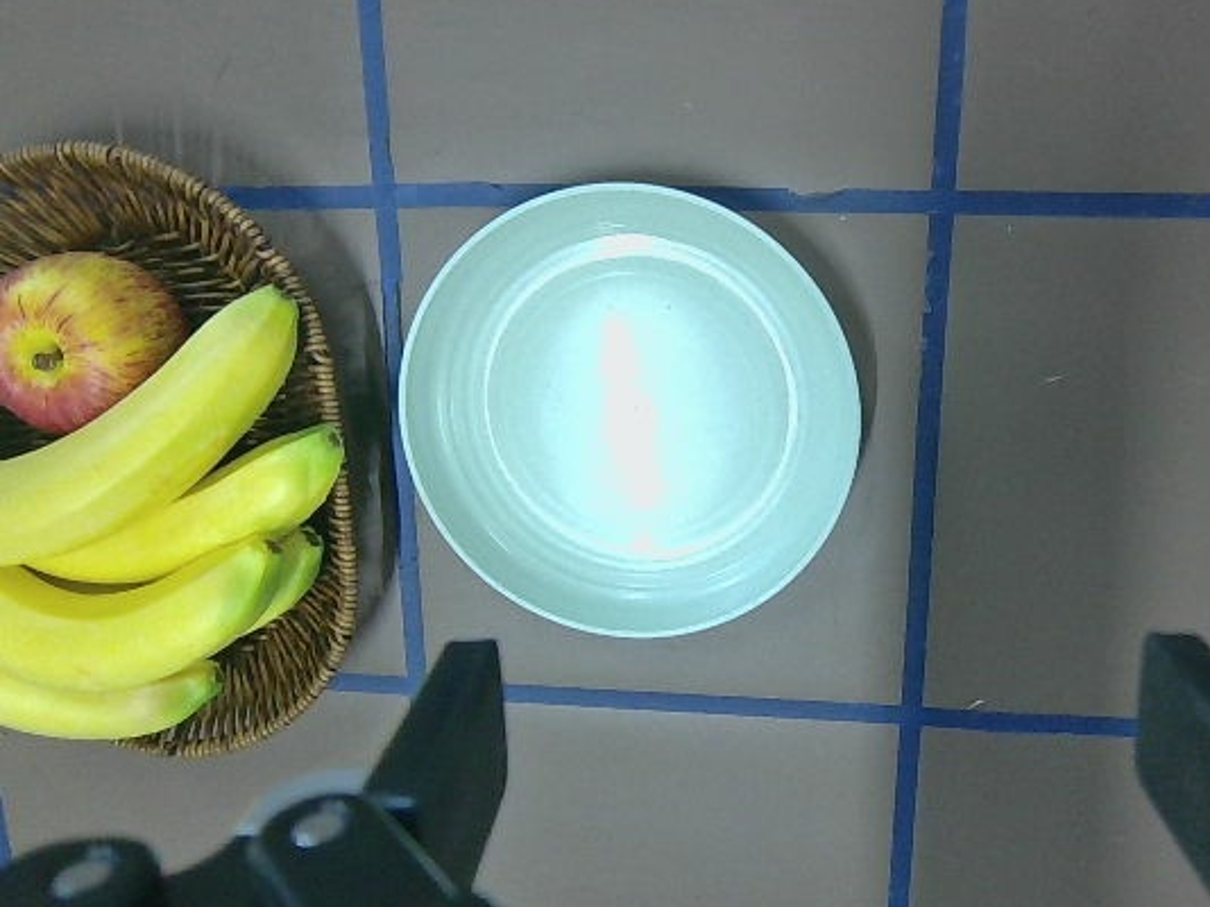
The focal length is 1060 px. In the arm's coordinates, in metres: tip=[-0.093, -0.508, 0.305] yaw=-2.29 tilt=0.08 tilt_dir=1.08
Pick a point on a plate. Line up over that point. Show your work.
Plate: pixel (631, 395)
Going straight down, the gripper lands at: (839, 342)
Gap right in the image ≈ -0.091 m
Gap up in the image ≈ -0.025 m
Image right, in the arm's axes = (cos(yaw), sin(yaw)) = (cos(-2.29), sin(-2.29)) = (-0.659, -0.752)
Image up, in the arm's axes = (-sin(yaw), cos(yaw)) = (0.752, -0.659)
Move = gap right × image right + gap up × image up = -0.091 × (-0.659, -0.752) + (-0.025) × (0.752, -0.659) = (0.041, 0.085) m
Target = tip + move = (-0.093, -0.508) + (0.041, 0.085) = (-0.052, -0.423) m
Distance to move = √(0.041² + 0.085²) = 0.094 m
Lined up before moving (within 0.02 m)? 0.094 ≥ 0.02, so no
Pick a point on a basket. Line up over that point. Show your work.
Basket: pixel (73, 196)
Going straight down, the gripper lands at: (839, 342)
Gap right in the image ≈ -0.324 m
Gap up in the image ≈ 0.066 m
Image right, in the arm's axes = (cos(yaw), sin(yaw)) = (cos(-2.29), sin(-2.29)) = (-0.659, -0.752)
Image up, in the arm's axes = (-sin(yaw), cos(yaw)) = (0.752, -0.659)
Move = gap right × image right + gap up × image up = -0.324 × (-0.659, -0.752) + 0.066 × (0.752, -0.659) = (0.263, 0.200) m
Target = tip + move = (-0.093, -0.508) + (0.263, 0.200) = (0.170, -0.308) m
Distance to move = √(0.263² + 0.200²) = 0.330 m
Lined up before moving (within 0.02 m)? 0.330 ≥ 0.02, so no
